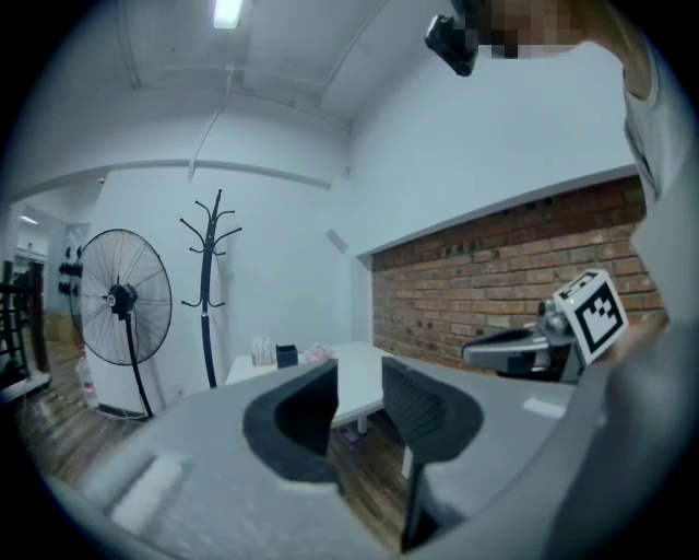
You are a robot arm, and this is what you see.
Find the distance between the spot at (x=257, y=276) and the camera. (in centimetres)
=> Approximately 110.8 cm
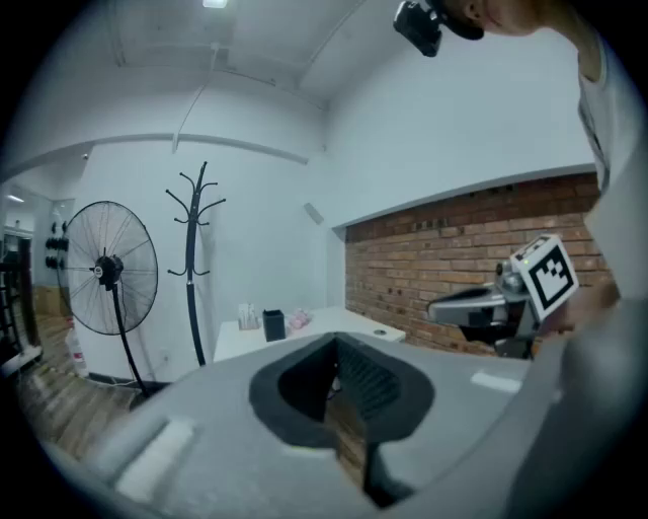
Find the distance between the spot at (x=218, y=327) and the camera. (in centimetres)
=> Approximately 95.5 cm
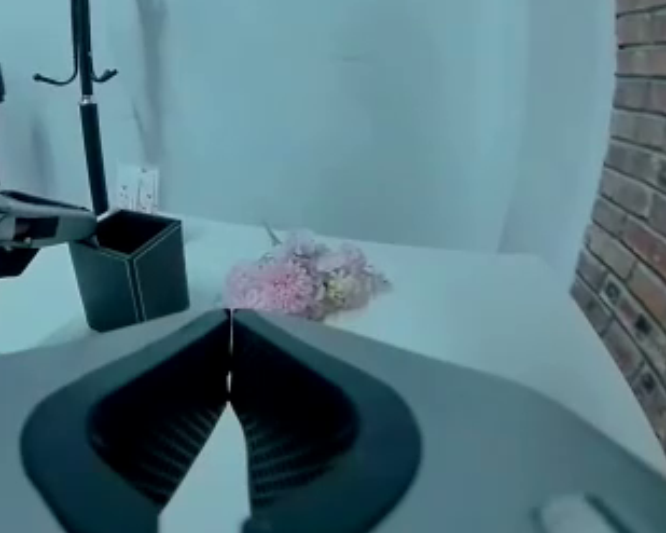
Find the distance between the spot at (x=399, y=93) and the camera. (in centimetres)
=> Approximately 71.6 cm
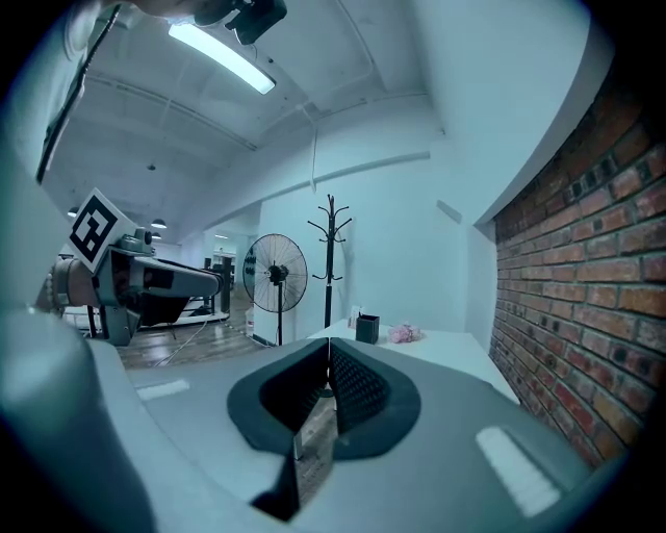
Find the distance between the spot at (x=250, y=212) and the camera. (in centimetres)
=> Approximately 259.4 cm
